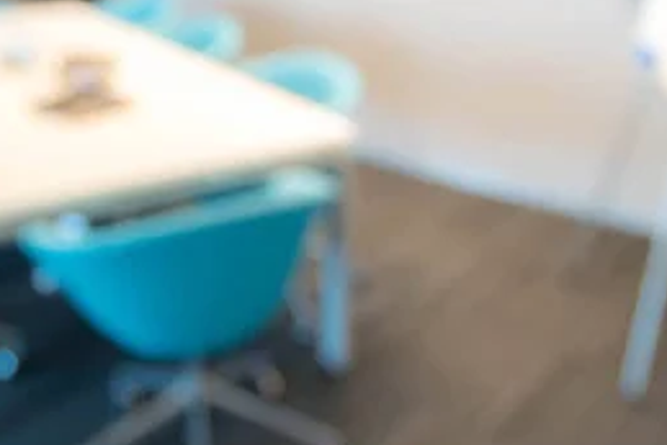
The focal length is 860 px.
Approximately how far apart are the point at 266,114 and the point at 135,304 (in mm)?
858

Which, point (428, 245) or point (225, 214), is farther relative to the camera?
point (428, 245)

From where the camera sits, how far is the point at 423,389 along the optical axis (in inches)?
104

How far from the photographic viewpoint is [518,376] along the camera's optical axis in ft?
8.90

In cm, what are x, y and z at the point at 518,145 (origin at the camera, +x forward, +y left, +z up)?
(397, -86, 36)

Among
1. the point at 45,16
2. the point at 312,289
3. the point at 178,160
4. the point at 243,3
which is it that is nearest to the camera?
the point at 178,160

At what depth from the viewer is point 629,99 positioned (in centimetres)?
353

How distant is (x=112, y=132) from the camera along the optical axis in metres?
2.36

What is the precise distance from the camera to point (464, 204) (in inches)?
158

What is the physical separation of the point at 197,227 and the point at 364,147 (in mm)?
2974

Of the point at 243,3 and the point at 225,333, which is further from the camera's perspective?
the point at 243,3

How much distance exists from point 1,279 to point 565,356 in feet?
6.72

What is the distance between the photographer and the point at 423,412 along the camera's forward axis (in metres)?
2.55

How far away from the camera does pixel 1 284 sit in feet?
10.7

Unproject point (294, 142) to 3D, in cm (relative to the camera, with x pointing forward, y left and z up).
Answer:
(227, 10, 21)

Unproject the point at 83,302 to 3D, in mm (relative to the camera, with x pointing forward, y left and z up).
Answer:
(1875, 530, -163)

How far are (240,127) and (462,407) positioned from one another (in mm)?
1031

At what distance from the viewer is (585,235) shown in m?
3.67

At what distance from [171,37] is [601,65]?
1.90 metres

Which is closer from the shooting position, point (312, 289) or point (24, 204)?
point (24, 204)

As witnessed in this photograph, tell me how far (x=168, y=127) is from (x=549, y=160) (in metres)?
2.06

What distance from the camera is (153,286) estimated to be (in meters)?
1.80

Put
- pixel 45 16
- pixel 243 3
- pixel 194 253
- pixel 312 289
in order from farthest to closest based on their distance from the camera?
pixel 243 3
pixel 45 16
pixel 312 289
pixel 194 253
